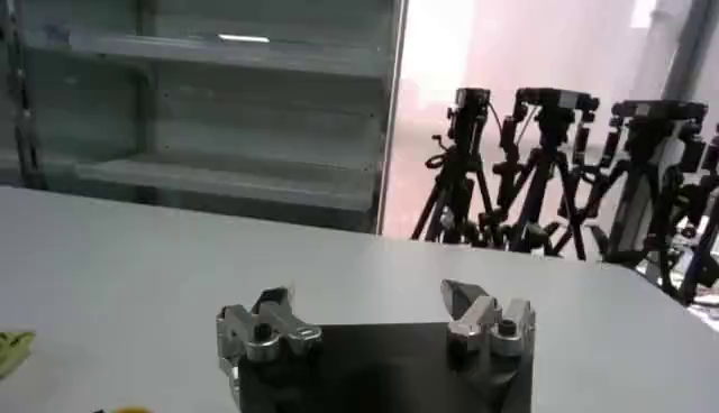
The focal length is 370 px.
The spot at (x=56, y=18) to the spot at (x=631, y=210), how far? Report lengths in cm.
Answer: About 175.2 centimeters
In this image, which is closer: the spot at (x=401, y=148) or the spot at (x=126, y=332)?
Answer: The spot at (x=126, y=332)
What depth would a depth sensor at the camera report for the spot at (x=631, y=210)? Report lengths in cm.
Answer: About 113.0 centimeters
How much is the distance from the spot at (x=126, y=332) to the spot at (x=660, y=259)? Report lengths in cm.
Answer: About 129.8 centimeters
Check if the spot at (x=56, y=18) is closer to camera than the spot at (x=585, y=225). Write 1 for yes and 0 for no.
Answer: 1
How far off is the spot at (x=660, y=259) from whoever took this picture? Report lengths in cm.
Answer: About 106.4 centimeters
